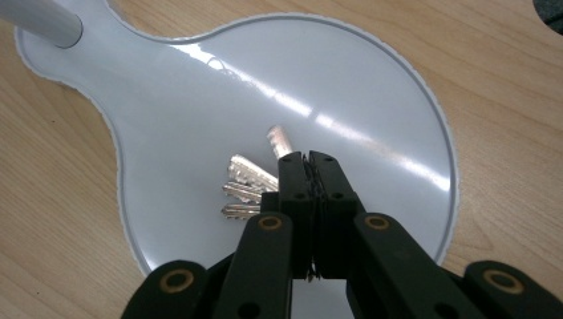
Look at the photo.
Q: Give me the range from the camera to the point at (222, 52).
A: 15.1 cm
Q: At what distance from the camera does the point at (410, 71) appear?
A: 13.5 cm
Q: From this vantage point, how far off is the point at (162, 157)?
A: 15.1 cm
Q: How far away does the point at (515, 103) sit from the point where this was shot?
A: 14.3 cm
Q: At what distance from the camera does the point at (121, 157) appear?
A: 15.2 cm
